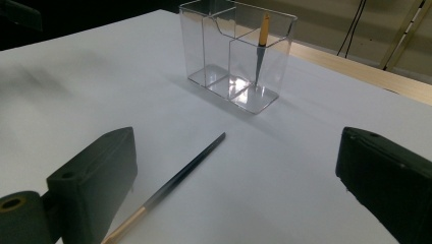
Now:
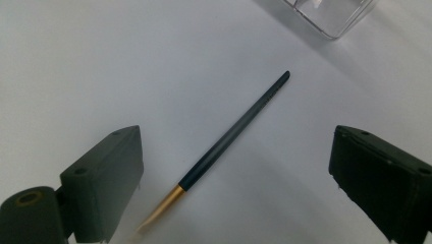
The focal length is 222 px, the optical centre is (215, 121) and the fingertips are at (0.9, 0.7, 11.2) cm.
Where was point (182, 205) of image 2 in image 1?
[145, 223]
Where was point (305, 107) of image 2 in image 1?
[238, 152]
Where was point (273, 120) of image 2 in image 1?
[216, 161]
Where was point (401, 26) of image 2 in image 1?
[298, 105]
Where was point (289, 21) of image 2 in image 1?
[226, 107]
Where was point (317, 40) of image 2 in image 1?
[244, 115]
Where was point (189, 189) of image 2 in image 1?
[150, 209]
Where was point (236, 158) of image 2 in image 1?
[190, 186]
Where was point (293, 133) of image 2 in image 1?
[231, 169]
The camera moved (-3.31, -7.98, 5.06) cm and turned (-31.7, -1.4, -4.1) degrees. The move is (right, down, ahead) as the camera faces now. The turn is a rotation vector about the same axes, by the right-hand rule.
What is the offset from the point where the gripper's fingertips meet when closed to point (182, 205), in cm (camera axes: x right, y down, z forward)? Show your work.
Same point in image 1: (145, 223)
Lens distortion: small
Corrected for the turn = (145, 223) rotated by (31.7, 1.4, 4.1) degrees = (154, 89)
Disparity in y = 89 − 205 = -116 px
Pixels from centre = 89 − 121 = -32 px
Depth = (focal length × move down − pixels from centre × move ahead) / disparity = (222 × (-7.98) − (-32) × 5.06) / (-116) = (-1771.56 − (-161.92)) / (-116) = -1609.64 / (-116) = 13.9 cm
Right of the camera = (x − centre x) × depth / focal length = (182 − 215) × 13.9 / 222 = -2.1 cm
Down from the camera = (y − centre y) × depth / focal length = (205 − 121) × 13.9 / 222 = 5.3 cm
From the fingertips = (right, down, depth) − fingertips = (-2.1, 5.3, 13.9) − (0.9, 0.7, 11.2) = (-3.0, 4.6, 2.7) cm
Would closing now pinch that exact spot? no
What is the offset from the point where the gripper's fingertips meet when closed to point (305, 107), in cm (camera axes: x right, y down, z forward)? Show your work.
Same point in image 1: (238, 152)
Lens distortion: small
Corrected for the turn = (238, 152) rotated by (31.7, 1.4, 4.1) degrees = (248, 25)
Disparity in y = 25 − 107 = -82 px
Pixels from centre = 25 − 121 = -96 px
Depth = (focal length × move down − pixels from centre × move ahead) / disparity = (222 × (-7.98) − (-96) × 5.06) / (-82) = (-1771.56 − (-485.76)) / (-82) = -1285.8 / (-82) = 15.7 cm
Right of the camera = (x − centre x) × depth / focal length = (305 − 215) × 15.7 / 222 = 6.4 cm
Down from the camera = (y − centre y) × depth / focal length = (107 − 121) × 15.7 / 222 = -1.0 cm
From the fingertips = (right, down, depth) − fingertips = (6.4, -1.0, 15.7) − (0.9, 0.7, 11.2) = (5.5, -1.7, 4.5) cm
Would closing now pinch that exact spot? no
